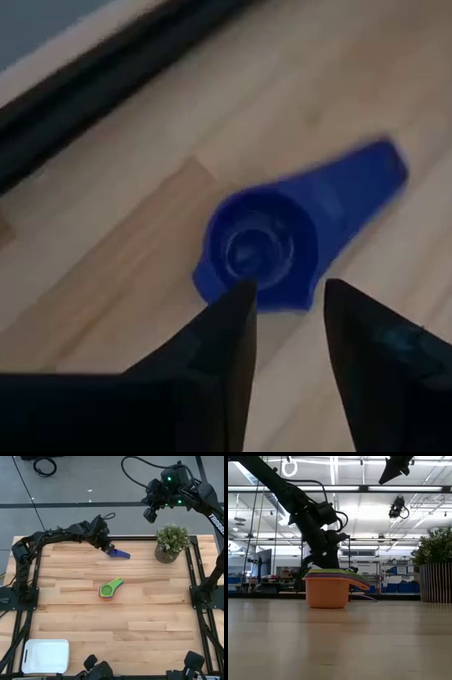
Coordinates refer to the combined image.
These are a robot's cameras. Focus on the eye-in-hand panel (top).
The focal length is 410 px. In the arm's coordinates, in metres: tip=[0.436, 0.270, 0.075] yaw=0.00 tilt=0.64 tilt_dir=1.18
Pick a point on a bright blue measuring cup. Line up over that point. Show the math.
Bright blue measuring cup: pixel (276, 243)
Going straight down, the gripper lands at: (236, 313)
Gap right in the picture ~ 0.016 m
Gap up in the picture ~ 0.031 m
Picture right, in the arm's axes = (cos(yaw), sin(yaw)) = (cos(0.00), sin(0.00)) = (1.000, 0.000)
Picture up, in the arm's axes = (-sin(yaw), cos(yaw)) = (0.000, 1.000)
Move = gap right * picture right + gap up * picture up = 0.016 * (1.000, 0.000) + 0.031 * (0.000, 1.000) = (0.016, 0.031) m
Target = tip + move = (0.436, 0.270) + (0.016, 0.031) = (0.452, 0.301) m
Distance to move = sqrt(0.016**2 + 0.031**2) = 0.035 m
Lined up to begin with (within 0.02 m)? 0.035 >= 0.02, so no
